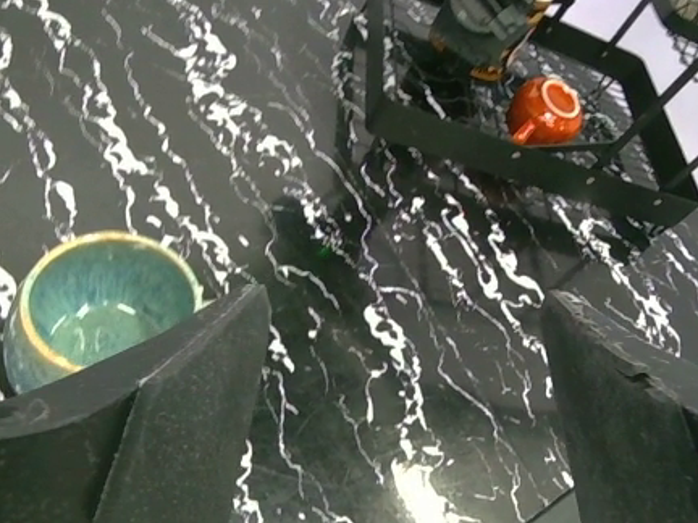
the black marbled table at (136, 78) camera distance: 0.575 metres
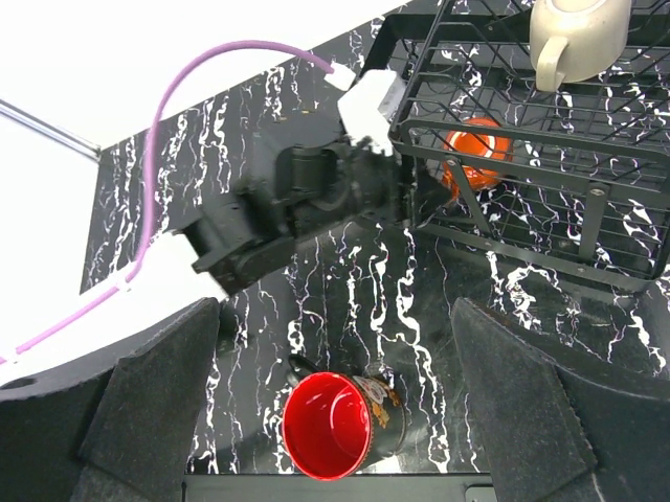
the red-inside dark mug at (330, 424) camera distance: 0.471 metres
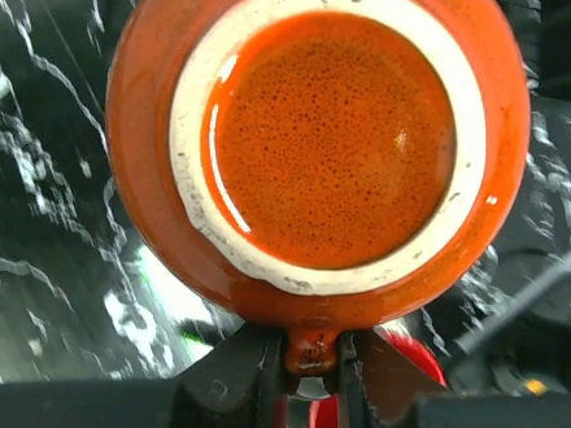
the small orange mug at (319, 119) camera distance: 0.084 metres
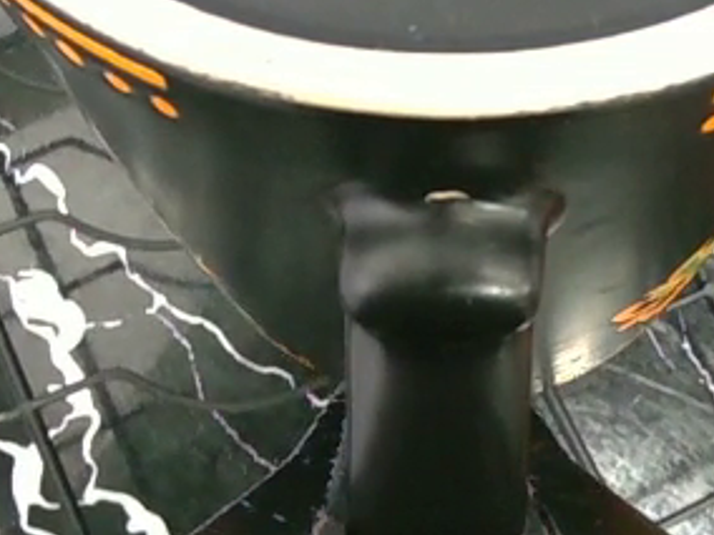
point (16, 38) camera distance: 0.234 metres
